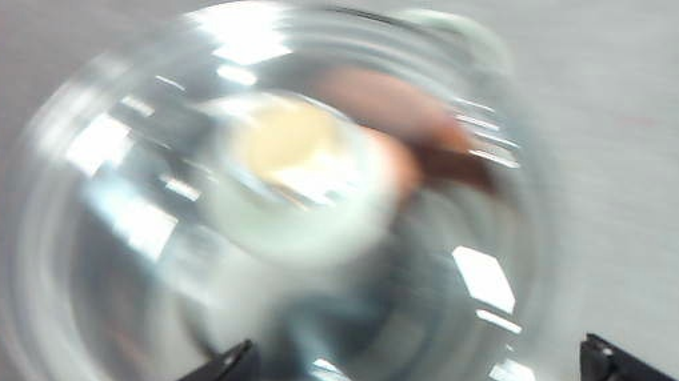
**Question:** If the arm adds an item to the left end of the row formed by the knob @ (x=296, y=175) and the brown-orange egg @ (x=411, y=127), which one does it go next to, the brown-orange egg @ (x=411, y=127) or the knob @ (x=296, y=175)?
**Answer:** the knob

**Question:** From the wrist camera's view, if the gripper slides right, is it moving toward or away from the knob @ (x=296, y=175)?
**Answer:** away from

